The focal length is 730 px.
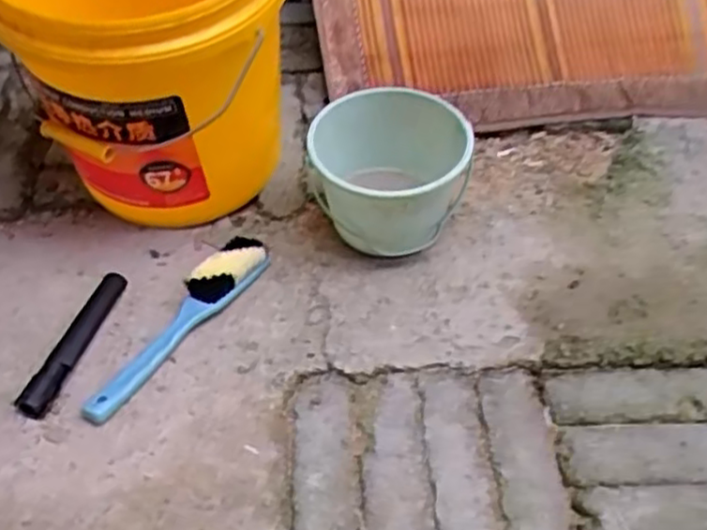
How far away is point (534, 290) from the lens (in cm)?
70.9

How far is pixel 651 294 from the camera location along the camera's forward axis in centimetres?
70.3

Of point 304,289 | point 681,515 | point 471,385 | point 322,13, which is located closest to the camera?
point 681,515

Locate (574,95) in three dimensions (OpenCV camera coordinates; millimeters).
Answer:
(277, -212, 911)

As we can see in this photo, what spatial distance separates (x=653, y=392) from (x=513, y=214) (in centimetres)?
24.6

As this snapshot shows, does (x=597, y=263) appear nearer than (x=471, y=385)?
No

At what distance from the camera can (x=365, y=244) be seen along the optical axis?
0.719 m

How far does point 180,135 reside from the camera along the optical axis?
2.152ft

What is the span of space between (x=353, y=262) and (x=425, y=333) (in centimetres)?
11.9

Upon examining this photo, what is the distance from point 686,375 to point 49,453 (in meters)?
0.544

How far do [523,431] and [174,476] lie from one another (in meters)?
0.286

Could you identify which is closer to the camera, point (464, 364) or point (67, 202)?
point (464, 364)

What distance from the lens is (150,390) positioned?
2.052 ft

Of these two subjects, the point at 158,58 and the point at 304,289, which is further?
the point at 304,289

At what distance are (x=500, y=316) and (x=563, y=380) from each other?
8.0 cm

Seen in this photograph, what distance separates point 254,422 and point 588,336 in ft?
1.021

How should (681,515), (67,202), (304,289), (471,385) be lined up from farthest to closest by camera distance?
1. (67,202)
2. (304,289)
3. (471,385)
4. (681,515)

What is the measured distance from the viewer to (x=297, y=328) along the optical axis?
0.680m

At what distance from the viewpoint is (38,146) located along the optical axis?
86.5 cm

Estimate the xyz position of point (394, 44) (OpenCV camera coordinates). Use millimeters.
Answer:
(54, -290, 953)

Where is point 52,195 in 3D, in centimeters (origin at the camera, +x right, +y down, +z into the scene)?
(-33.4, -7.7, 80.4)

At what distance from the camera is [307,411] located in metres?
0.616

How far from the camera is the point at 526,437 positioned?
60.3 cm
